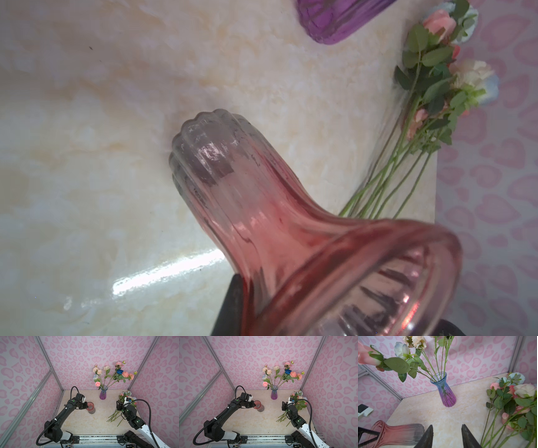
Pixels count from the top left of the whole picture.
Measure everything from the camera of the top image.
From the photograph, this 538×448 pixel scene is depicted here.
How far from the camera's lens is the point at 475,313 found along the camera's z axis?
0.640 meters

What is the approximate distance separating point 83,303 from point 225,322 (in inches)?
9.04

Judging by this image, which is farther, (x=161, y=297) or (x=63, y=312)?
(x=161, y=297)

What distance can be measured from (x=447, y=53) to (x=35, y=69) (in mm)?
629

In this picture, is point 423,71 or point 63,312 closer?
point 63,312

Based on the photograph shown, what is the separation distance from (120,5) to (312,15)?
0.245 metres

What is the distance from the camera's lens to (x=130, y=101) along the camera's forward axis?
0.206 m

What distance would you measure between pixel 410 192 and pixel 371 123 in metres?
0.224

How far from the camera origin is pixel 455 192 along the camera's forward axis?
0.650 meters

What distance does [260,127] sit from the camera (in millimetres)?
297

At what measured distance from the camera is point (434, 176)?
2.043 ft

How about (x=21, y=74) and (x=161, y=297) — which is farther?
(x=161, y=297)

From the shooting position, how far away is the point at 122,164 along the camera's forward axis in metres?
0.206

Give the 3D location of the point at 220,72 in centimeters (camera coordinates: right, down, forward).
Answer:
(-6.2, -11.3, 25.9)

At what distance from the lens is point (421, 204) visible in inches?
23.28

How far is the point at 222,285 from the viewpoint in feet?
0.914

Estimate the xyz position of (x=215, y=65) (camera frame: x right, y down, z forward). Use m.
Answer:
(-0.068, -0.119, 0.254)
